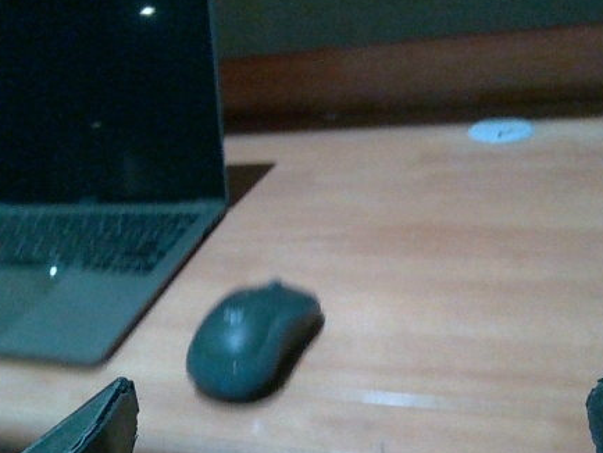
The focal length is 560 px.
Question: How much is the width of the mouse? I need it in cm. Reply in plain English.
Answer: Looks like 5.8 cm.

